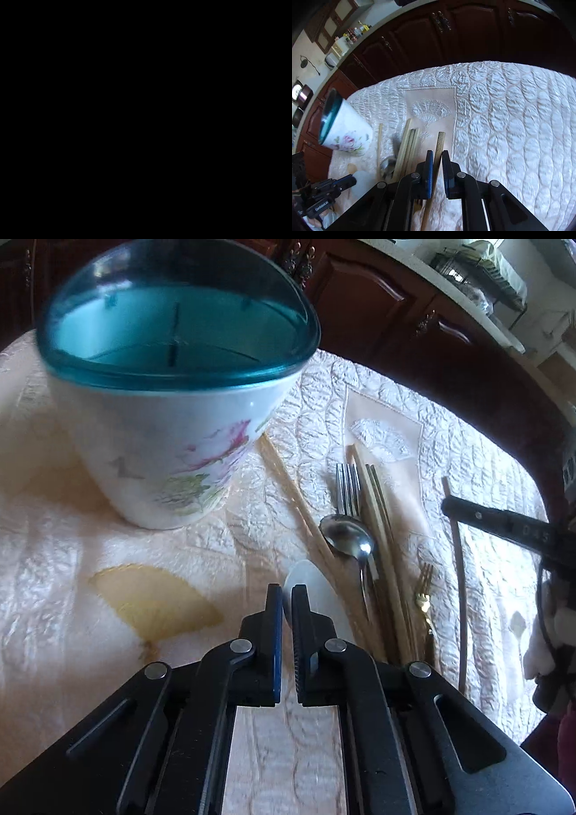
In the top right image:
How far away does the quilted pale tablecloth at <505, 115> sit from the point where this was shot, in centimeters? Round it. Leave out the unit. 13
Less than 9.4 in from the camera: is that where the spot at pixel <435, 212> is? yes
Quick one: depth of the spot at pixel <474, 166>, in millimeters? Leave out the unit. 130
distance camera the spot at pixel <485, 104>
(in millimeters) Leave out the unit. 141
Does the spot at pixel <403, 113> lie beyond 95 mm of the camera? yes
